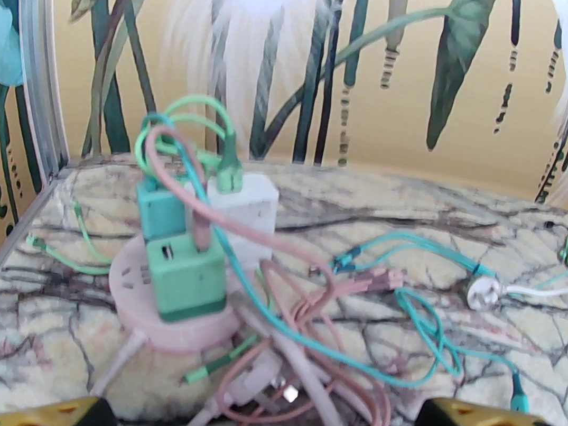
1. Suppose the green plug at column 186, row 276 and a cup placed at the exact middle of the image trade positions. Which way does the green plug at column 186, row 276 travel, right or left?
A. left B. right
B.
2. Should someone push the round pink socket at column 182, row 334 rightward, as the camera sees it, to bring it within the gripper's reach?
A. yes B. no
A.
